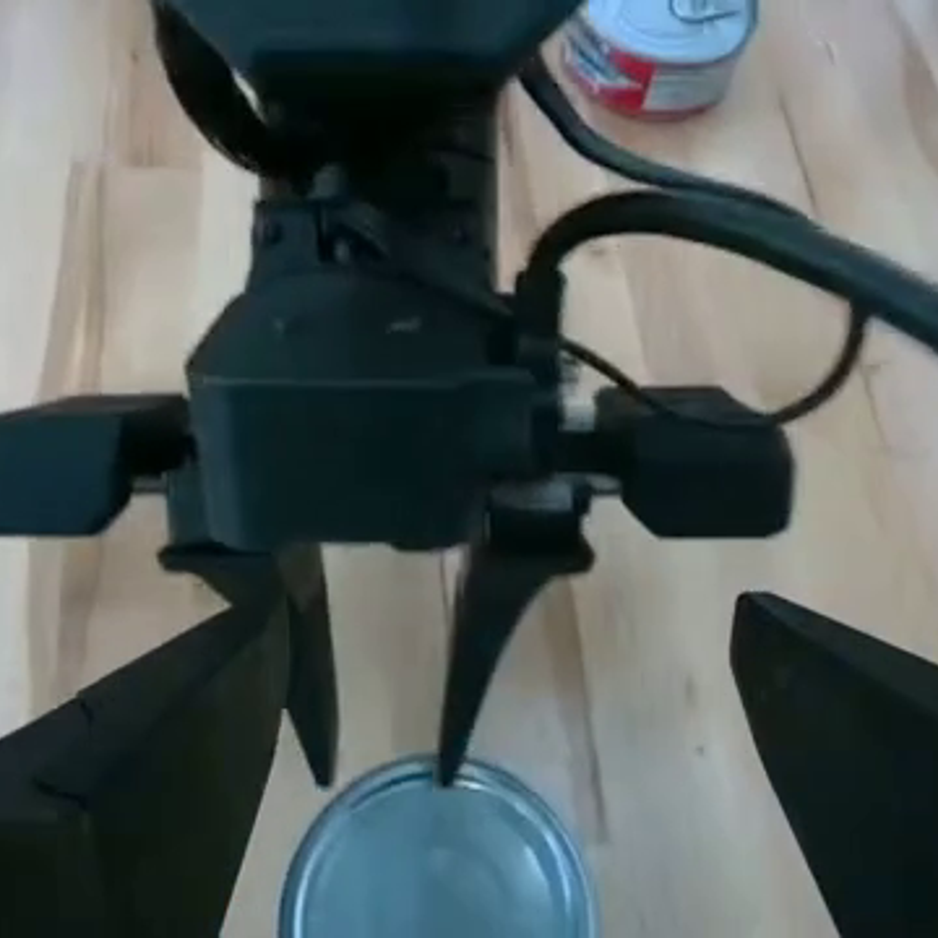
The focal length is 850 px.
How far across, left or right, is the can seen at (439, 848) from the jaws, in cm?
Left 1.1 cm.

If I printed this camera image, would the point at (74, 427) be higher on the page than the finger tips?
Yes.

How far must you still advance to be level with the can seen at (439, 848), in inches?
3.3 in.

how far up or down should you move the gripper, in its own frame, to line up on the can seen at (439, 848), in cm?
Down 11.7 cm.

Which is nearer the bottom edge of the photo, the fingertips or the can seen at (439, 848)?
The can seen at (439, 848).

